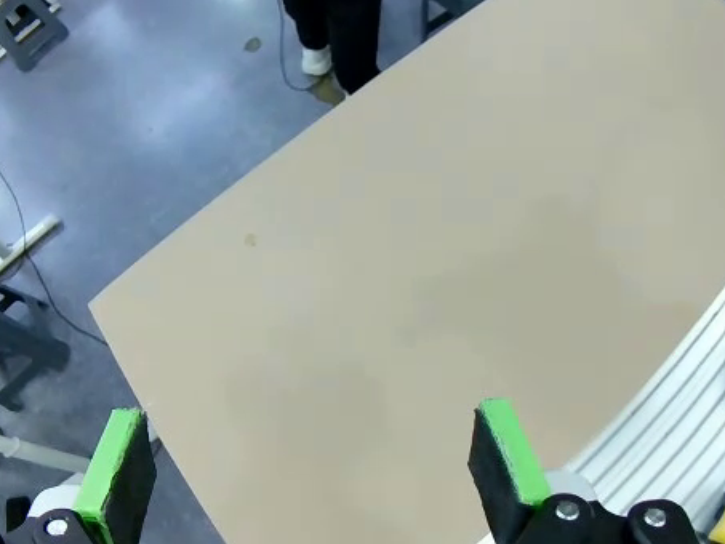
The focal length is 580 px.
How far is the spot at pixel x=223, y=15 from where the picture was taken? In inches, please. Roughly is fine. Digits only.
96
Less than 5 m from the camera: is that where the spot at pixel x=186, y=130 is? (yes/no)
yes
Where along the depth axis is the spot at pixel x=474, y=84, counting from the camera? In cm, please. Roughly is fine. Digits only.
86
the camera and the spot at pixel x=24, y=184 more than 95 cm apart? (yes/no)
yes
